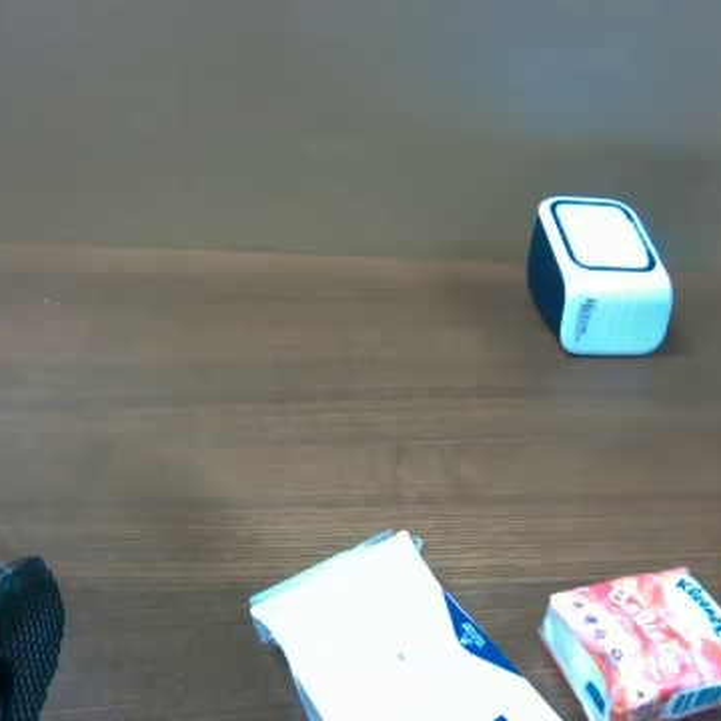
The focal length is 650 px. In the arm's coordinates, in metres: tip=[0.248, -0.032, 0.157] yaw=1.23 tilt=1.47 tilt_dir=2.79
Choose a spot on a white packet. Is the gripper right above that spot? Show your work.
White packet: at (397, 631)
Spot straight below the gripper: below the picture
Gap right in the picture ~ 0.014 m
Gap up in the picture ~ 0.097 m
Picture right, in the arm's axes = (cos(yaw), sin(yaw)) = (cos(1.23), sin(1.23)) = (0.334, 0.942)
Picture up, in the arm's axes = (-sin(yaw), cos(yaw)) = (-0.942, 0.334)
Move = gap right * picture right + gap up * picture up = 0.014 * (0.334, 0.942) + 0.097 * (-0.942, 0.334) = (-0.087, 0.046) m
Target = tip + move = (0.248, -0.032) + (-0.087, 0.046) = (0.161, 0.014) m
Distance to move = sqrt((-0.087)**2 + 0.046**2) = 0.098 m
Lined up (within 0.02 m)? 0.098 >= 0.02, so no
